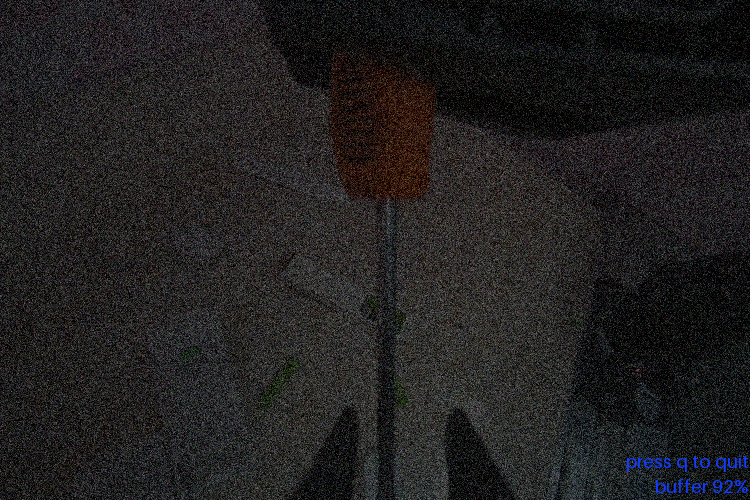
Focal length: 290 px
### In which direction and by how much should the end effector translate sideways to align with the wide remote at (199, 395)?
Left 16.5 cm.

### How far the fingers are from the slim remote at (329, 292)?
About 22.6 cm.

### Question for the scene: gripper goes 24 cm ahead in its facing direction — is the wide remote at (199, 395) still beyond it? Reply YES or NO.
NO.

